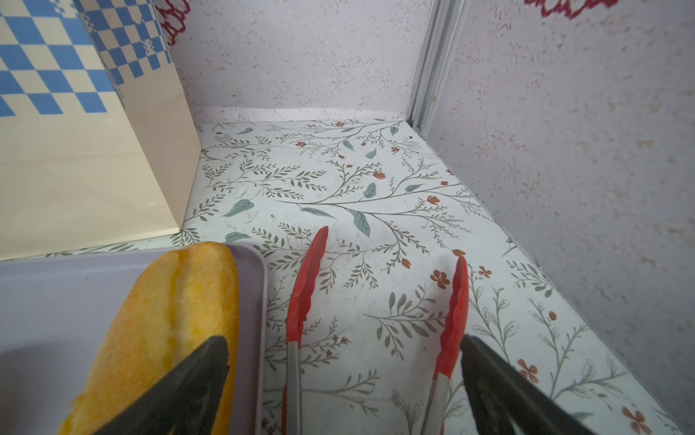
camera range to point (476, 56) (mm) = 357
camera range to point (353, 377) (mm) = 160
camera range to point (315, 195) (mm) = 282
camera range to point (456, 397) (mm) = 158
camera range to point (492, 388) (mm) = 77
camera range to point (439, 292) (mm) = 209
